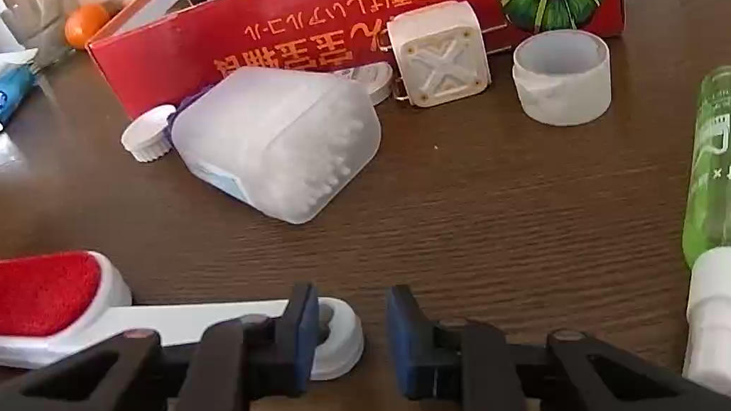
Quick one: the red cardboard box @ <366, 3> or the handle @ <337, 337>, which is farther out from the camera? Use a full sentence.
Comparing the handle @ <337, 337> with the red cardboard box @ <366, 3>, the object at greater depth is the red cardboard box.
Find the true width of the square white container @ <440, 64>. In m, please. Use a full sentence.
The span of the square white container @ <440, 64> from edge to edge is 0.043 m.
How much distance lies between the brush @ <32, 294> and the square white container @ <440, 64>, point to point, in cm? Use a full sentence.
Measured point to point, the brush @ <32, 294> and the square white container @ <440, 64> are 21.6 cm apart.
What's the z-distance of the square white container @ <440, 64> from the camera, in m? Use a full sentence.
From the viewpoint of this photo, the square white container @ <440, 64> is 0.247 m away.
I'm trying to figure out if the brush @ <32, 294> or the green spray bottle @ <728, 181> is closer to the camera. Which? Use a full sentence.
Measured from the camera, the closer of the brush @ <32, 294> and the green spray bottle @ <728, 181> is the green spray bottle.
